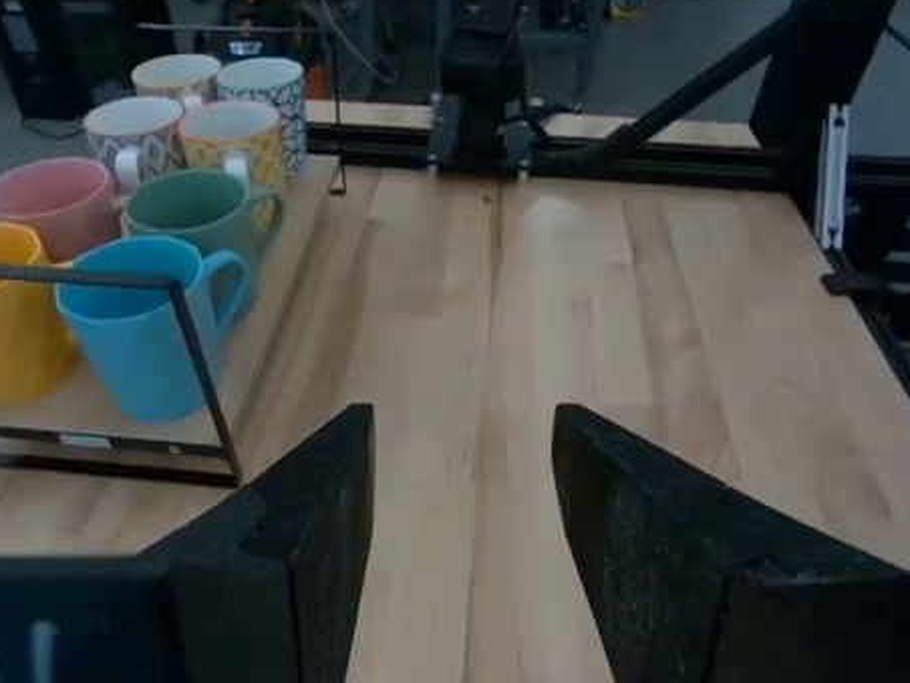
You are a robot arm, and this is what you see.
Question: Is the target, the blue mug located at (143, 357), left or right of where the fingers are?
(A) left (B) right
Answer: (A) left

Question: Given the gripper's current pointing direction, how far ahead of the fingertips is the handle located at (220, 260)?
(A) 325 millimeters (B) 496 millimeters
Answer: (A) 325 millimeters

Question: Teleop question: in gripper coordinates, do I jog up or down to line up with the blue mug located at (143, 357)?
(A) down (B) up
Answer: (A) down

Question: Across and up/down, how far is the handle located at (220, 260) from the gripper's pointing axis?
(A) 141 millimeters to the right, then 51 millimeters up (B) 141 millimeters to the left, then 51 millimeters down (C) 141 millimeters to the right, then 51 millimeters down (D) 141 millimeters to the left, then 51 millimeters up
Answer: (B) 141 millimeters to the left, then 51 millimeters down

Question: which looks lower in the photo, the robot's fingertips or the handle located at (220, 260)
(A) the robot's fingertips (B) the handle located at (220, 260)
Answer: (A) the robot's fingertips

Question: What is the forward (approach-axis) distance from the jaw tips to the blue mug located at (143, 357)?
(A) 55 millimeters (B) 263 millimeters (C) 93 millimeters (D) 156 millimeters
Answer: (B) 263 millimeters

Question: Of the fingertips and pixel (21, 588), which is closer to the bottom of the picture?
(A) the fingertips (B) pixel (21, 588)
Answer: (B) pixel (21, 588)

